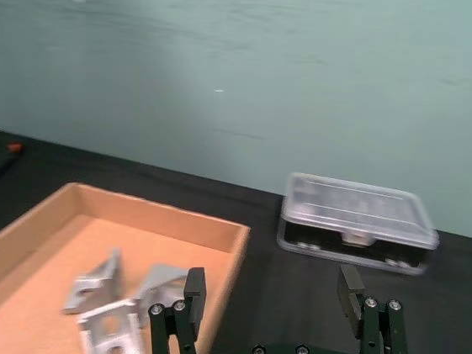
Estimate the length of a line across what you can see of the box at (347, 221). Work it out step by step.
Actual span: about 16.1 cm
Opposite edges: (282, 209), (438, 238)
Apparent span = sqrt((438 - 282)^2 + (238 - 209)^2) = 159 px
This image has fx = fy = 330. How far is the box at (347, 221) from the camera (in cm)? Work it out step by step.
Depth = focal length * actual span / apparent span = 330 * 16.1 / 159 = 33.4 cm
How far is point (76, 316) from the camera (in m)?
0.268
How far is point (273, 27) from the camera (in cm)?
61.1
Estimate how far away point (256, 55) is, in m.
0.642
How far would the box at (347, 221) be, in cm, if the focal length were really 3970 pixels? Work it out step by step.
Depth = focal length * actual span / apparent span = 3970 * 16.1 / 159 = 402.0 cm
